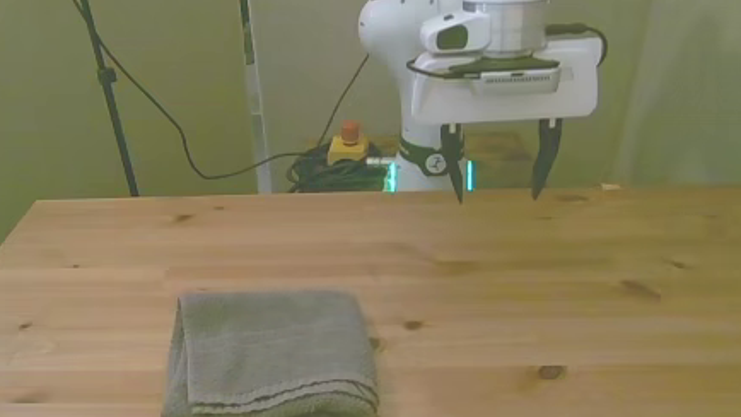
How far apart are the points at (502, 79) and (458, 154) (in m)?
0.09
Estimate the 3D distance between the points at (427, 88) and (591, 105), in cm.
17.5
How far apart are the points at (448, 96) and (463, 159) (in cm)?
7.7
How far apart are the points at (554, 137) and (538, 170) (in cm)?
4.0
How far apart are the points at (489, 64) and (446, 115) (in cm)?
6.8
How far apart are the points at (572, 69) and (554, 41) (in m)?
0.03
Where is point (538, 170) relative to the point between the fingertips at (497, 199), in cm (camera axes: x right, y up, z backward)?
3.9, 3.1, 2.9
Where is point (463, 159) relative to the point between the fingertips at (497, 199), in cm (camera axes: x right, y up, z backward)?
-4.6, 4.2, 3.2
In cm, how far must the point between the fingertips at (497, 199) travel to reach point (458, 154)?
7.8
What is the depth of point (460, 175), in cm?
75.6
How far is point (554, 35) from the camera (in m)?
0.69
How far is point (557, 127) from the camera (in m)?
0.73
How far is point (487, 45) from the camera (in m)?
0.66
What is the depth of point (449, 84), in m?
0.71
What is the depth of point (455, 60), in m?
0.68
